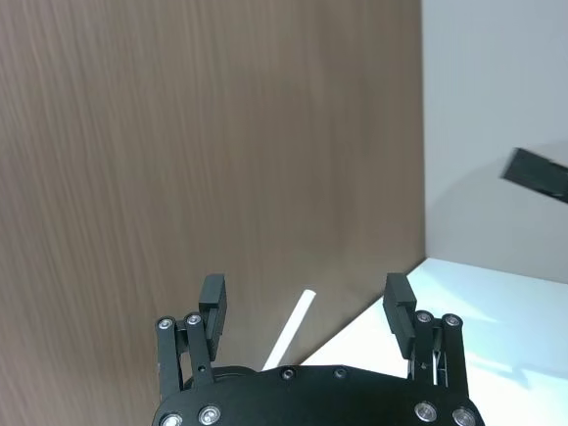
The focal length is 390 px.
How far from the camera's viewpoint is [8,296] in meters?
0.259

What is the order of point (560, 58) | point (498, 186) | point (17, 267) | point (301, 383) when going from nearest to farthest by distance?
point (301, 383), point (17, 267), point (560, 58), point (498, 186)

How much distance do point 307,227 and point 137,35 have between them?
0.926 feet

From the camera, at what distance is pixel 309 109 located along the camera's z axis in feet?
1.505

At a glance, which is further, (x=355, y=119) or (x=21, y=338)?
(x=355, y=119)

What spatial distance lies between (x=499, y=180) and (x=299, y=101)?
417 mm

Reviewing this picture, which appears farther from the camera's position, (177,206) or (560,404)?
(560,404)

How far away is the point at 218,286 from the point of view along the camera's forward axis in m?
0.174

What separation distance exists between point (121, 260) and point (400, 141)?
482 millimetres

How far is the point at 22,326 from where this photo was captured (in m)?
0.267

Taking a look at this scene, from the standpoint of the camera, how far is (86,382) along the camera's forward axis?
0.306 metres

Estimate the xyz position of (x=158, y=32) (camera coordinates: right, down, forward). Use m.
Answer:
(-0.102, -0.147, 0.311)

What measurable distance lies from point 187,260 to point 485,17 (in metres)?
0.572

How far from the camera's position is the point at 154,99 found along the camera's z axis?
0.317 meters

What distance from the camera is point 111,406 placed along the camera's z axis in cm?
32.3

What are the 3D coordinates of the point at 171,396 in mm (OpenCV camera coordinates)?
(-38, 63, 133)

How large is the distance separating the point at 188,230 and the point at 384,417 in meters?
0.268

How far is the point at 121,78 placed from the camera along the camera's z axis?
0.969 ft

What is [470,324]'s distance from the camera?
562 millimetres

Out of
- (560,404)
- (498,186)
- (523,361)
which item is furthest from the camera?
(498,186)

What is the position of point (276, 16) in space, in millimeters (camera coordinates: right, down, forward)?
(-8, -207, 401)

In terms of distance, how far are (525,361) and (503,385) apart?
59 millimetres

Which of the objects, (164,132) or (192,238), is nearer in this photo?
(164,132)
